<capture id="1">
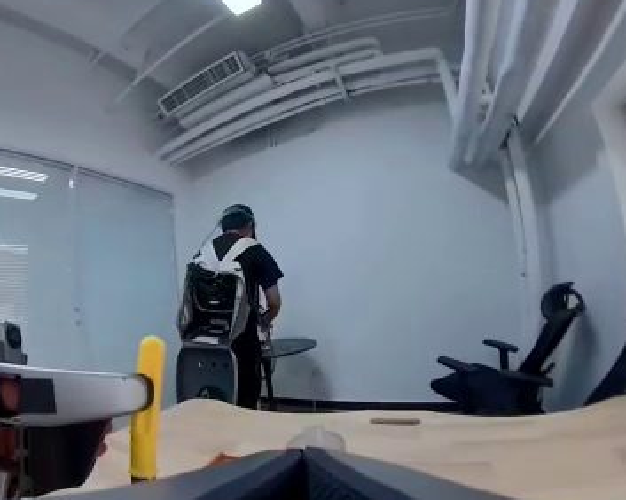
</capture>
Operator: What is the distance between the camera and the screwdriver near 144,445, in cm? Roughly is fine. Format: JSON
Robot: {"value_cm": 12}
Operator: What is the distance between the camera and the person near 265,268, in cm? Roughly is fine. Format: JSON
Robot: {"value_cm": 138}
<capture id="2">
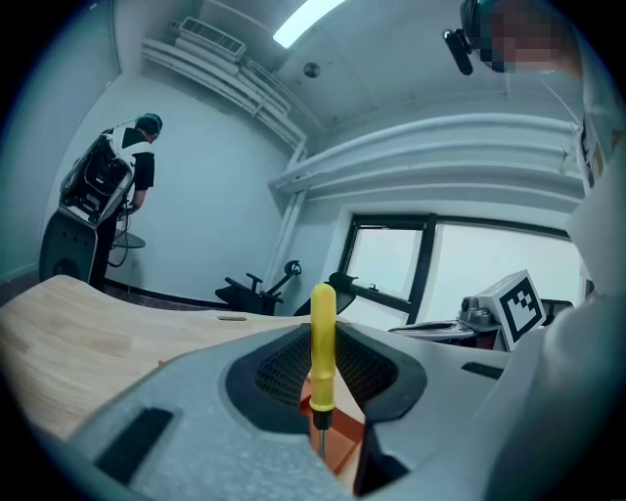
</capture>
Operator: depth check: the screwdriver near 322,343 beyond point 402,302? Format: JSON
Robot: {"value": false}
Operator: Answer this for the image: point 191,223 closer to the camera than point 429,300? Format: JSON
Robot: {"value": false}
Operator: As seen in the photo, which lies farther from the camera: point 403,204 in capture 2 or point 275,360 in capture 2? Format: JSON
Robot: {"value": "point 403,204 in capture 2"}
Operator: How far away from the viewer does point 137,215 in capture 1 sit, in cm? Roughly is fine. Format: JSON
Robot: {"value_cm": 233}
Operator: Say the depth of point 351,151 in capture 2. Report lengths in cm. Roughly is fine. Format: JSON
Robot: {"value_cm": 109}
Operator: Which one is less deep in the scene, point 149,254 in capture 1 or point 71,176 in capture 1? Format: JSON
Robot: {"value": "point 71,176 in capture 1"}
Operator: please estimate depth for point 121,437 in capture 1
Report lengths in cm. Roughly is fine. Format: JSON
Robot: {"value_cm": 48}
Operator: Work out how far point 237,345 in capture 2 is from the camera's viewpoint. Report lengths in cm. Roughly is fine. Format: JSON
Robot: {"value_cm": 7}
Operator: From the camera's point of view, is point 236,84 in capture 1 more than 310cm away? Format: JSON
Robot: {"value": false}
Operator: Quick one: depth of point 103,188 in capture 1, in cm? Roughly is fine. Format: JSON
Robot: {"value_cm": 205}
